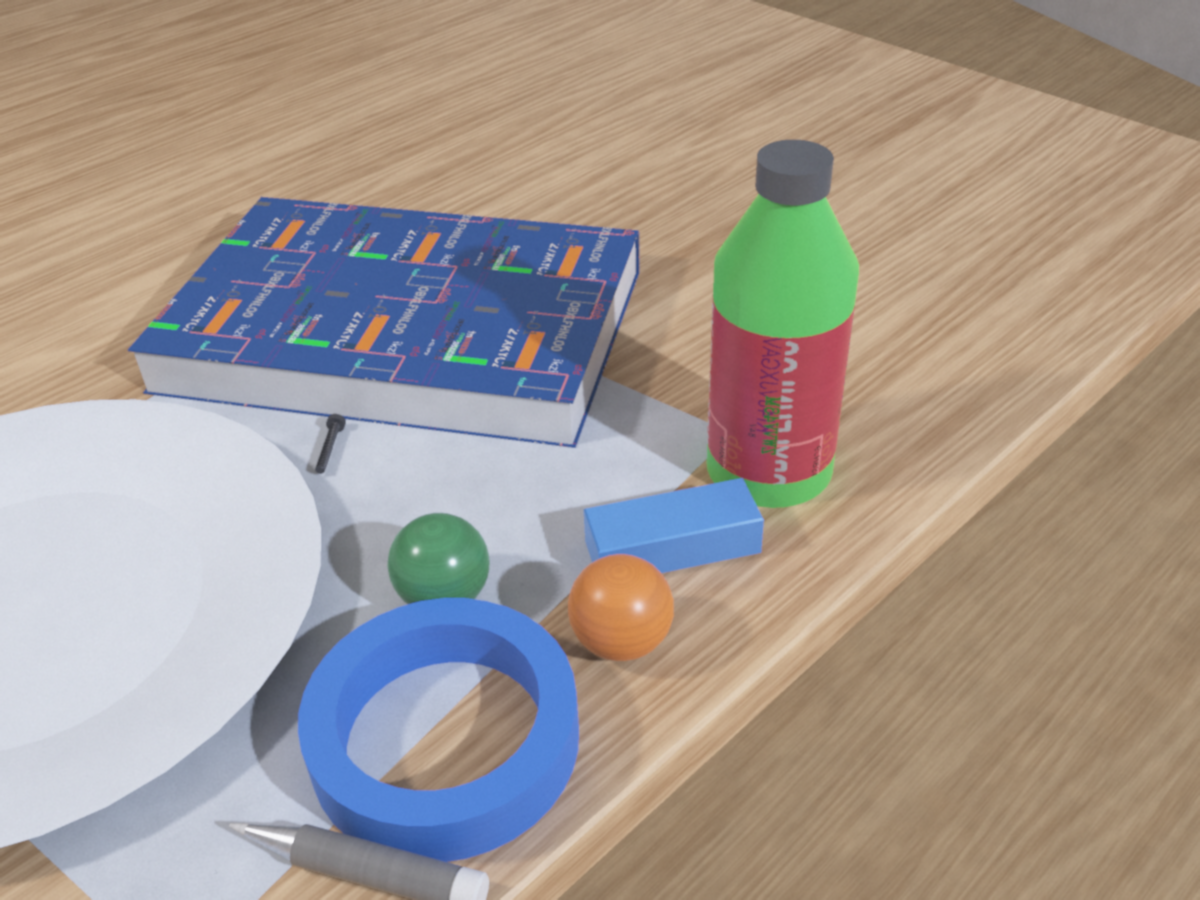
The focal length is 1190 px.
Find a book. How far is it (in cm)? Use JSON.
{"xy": [399, 319], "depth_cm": 62.5}
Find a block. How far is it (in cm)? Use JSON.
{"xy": [678, 526], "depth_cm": 51.3}
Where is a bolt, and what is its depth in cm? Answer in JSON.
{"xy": [334, 427], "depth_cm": 59.4}
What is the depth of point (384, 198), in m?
0.78
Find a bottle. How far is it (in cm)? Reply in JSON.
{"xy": [781, 332], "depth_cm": 48.6}
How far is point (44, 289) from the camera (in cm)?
71.2
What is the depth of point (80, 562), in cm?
53.3
